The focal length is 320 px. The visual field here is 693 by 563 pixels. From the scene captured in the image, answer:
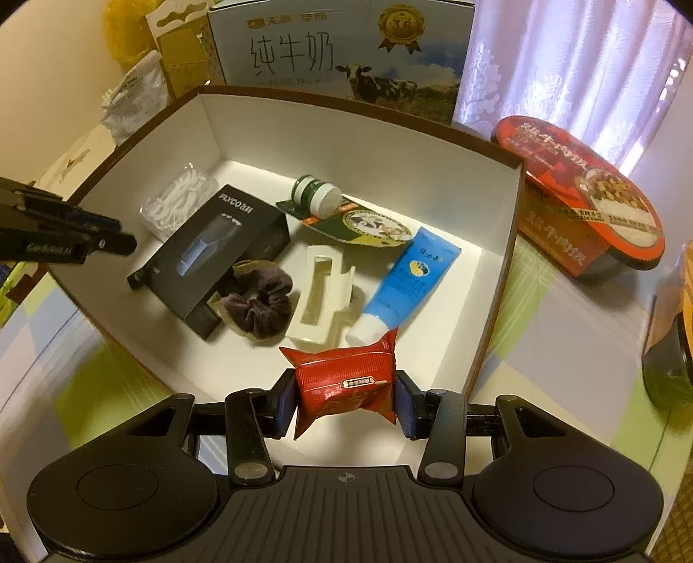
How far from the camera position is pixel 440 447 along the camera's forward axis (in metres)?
0.07

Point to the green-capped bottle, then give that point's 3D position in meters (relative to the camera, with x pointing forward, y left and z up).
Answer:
[315, 195], at (0.255, 0.024, 0.086)

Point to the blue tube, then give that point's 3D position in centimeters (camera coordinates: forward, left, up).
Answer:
(407,282), at (26.4, -5.1, 1.5)

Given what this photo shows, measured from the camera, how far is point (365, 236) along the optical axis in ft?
0.86

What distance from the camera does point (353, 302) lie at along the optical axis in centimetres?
27.1

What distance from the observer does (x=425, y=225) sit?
0.31 meters

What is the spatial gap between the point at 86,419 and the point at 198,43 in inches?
40.50

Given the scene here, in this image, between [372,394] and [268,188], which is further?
[268,188]

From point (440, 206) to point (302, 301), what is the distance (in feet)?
0.49

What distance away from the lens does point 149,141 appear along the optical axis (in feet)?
0.84

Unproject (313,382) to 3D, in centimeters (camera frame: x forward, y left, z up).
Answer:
(12.5, 1.2, -3.3)

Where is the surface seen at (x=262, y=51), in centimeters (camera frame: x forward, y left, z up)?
(26.4, 8.8, 26.7)

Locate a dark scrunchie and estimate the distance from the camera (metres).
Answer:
[257,303], 0.247 metres

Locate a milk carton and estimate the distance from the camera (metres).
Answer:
(341, 47), 0.260 metres

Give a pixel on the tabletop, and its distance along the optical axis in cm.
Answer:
(563, 346), 24.7 cm

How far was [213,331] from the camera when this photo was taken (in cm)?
26.4

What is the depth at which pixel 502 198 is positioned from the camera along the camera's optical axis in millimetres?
233

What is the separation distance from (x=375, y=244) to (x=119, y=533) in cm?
24.0

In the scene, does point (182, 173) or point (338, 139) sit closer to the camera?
point (338, 139)

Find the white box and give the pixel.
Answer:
(497,242)

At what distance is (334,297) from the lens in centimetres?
24.5

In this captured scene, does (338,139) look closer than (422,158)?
No

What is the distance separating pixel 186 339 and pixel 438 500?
264 millimetres
